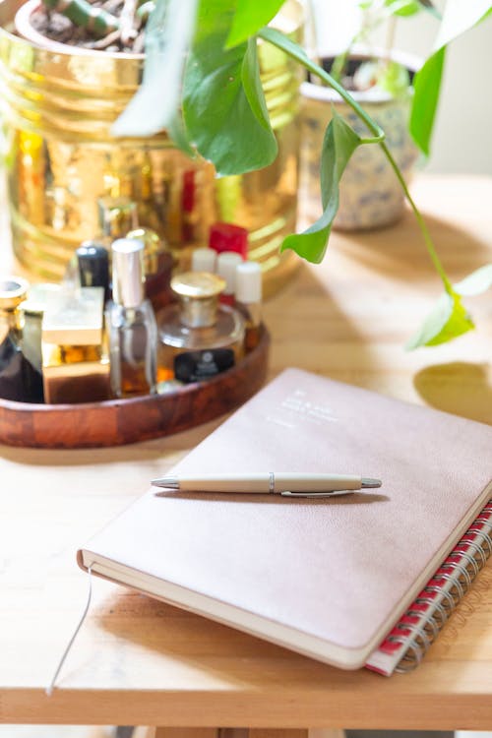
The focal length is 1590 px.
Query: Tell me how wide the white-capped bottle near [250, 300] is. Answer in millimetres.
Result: About 17 mm
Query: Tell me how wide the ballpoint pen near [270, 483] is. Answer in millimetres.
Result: About 13 mm
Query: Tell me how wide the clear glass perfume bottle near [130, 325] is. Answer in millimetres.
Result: About 31 mm
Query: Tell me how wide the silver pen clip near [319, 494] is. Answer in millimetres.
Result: About 4 mm
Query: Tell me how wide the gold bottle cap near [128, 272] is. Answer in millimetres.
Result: About 19 mm
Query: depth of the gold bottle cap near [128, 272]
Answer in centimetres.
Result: About 102.7 cm
